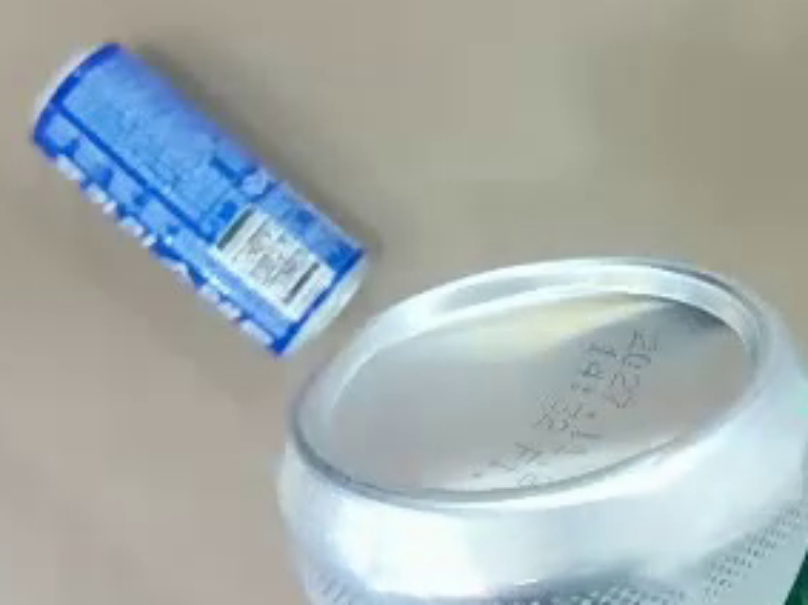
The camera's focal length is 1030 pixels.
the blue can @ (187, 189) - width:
2.0 inches.
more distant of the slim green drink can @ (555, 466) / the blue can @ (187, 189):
The blue can.
